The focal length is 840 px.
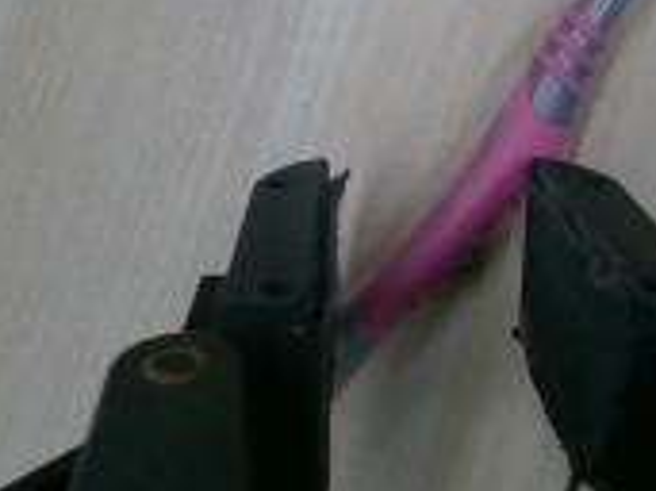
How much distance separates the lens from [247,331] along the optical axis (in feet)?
0.240

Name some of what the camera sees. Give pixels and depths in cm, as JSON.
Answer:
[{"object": "pink toothbrush", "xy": [558, 74], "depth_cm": 11.2}]

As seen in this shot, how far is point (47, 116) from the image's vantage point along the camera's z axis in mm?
131

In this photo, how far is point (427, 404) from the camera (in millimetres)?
122

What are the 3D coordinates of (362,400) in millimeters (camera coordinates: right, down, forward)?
(5, 22, 123)

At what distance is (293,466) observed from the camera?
7.7cm

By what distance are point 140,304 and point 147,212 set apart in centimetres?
1.4

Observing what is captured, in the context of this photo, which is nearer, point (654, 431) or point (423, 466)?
point (654, 431)

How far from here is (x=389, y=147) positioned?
0.121 meters

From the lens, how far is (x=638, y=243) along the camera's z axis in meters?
0.076

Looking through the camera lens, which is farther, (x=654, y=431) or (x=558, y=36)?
(x=558, y=36)

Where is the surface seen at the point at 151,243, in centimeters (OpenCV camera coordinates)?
(-2.7, -0.1, 12.8)

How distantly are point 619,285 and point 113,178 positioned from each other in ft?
0.273

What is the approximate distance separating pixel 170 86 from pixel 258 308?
0.212ft

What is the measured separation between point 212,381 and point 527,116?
0.064m

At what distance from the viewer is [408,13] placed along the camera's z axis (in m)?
0.120

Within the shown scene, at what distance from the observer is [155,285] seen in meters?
0.128

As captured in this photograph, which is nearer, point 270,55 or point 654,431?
point 654,431
